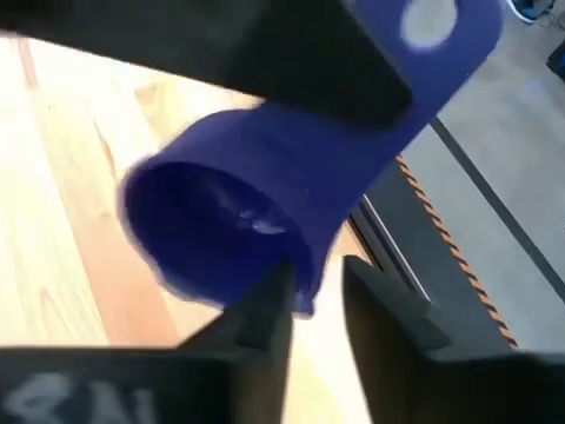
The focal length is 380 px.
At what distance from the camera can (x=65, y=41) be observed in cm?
6.8

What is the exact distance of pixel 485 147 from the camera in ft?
6.00

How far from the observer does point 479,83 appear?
2036mm

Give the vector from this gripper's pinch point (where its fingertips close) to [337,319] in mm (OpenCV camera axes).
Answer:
(40, 79, 237)

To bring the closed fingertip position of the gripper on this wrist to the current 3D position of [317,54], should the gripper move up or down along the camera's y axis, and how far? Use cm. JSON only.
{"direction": "up", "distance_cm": 5.0}

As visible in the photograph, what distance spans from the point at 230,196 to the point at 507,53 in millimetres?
2646

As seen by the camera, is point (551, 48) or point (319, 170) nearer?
point (319, 170)

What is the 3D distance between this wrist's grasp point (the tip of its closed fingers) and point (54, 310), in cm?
26.4

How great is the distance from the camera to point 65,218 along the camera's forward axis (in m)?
0.32

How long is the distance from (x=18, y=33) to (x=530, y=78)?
8.774ft

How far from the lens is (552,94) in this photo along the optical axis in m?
2.17

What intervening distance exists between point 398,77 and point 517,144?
2181mm

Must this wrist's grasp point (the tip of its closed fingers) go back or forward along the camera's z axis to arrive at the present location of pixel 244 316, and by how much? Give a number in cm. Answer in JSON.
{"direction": "back", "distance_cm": 4.1}

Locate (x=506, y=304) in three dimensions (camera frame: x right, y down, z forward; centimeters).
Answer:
(86.5, 35.6, 147.7)

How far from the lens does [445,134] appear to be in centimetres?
179.5

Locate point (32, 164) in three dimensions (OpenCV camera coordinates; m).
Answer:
(-0.222, -0.042, 0.335)

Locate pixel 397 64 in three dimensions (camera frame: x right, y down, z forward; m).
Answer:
(0.026, -0.033, 0.085)

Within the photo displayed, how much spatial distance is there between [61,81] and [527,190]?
1965mm

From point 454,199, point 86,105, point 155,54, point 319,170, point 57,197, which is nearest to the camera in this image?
point 155,54

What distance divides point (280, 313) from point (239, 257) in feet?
0.25

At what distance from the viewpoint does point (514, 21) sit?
240.5cm

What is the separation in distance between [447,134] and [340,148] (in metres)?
1.90

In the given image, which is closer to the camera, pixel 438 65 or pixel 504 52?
pixel 438 65

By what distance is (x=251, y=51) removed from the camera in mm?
76

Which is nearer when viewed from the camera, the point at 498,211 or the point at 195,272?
the point at 195,272

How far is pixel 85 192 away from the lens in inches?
13.28

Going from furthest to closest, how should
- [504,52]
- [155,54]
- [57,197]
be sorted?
[504,52]
[57,197]
[155,54]
